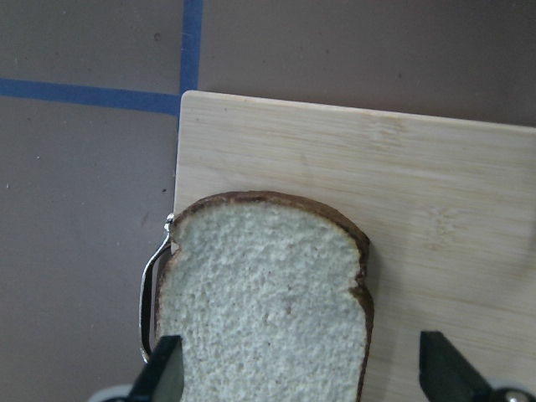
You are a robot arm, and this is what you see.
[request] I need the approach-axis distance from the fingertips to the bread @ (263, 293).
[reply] It's 17 mm.
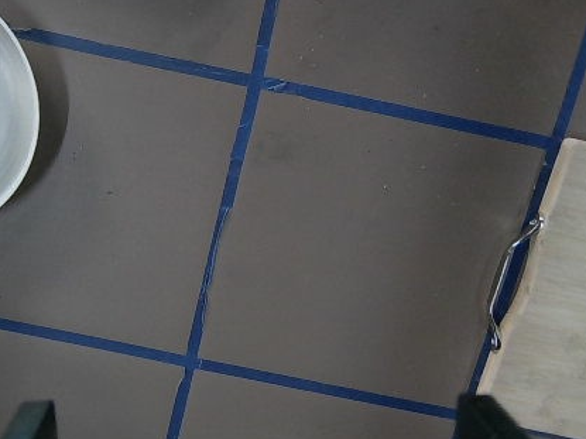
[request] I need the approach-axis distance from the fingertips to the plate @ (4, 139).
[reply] It's 353 mm.
